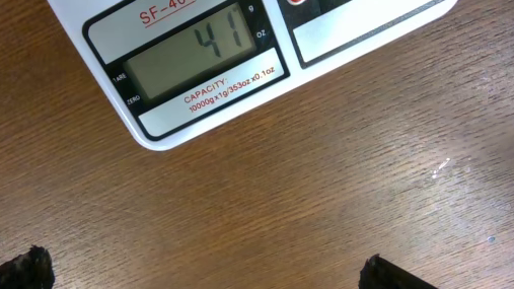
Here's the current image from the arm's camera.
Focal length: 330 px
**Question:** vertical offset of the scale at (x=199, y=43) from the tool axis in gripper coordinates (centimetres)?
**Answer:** Up by 5.5 cm

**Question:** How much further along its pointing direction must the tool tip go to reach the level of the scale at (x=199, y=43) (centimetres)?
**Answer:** Approximately 6.9 cm

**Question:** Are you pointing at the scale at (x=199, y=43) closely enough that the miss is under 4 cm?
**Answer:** No

